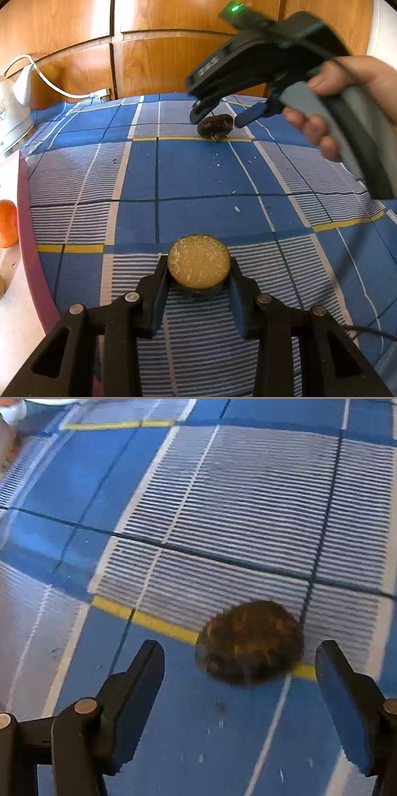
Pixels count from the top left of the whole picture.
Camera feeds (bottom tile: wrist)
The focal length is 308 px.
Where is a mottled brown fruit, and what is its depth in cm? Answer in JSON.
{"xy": [250, 643], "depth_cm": 11.9}
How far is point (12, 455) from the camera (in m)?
0.293
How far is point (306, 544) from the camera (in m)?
0.169
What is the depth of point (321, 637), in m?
0.147
